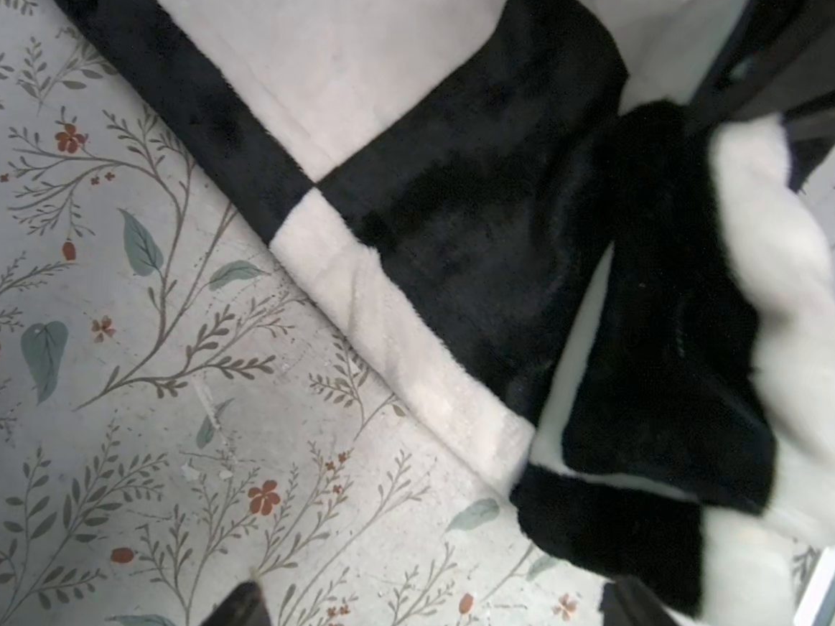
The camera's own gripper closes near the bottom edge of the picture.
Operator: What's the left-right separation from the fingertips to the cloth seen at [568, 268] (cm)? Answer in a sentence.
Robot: The left-right offset of the cloth seen at [568, 268] with respect to the end effector is 6.5 cm to the right.
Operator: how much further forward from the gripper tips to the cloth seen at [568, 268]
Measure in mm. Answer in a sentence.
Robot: Projected onto the approach axis, the distance from the fingertips to the cloth seen at [568, 268] comes to 152 mm.
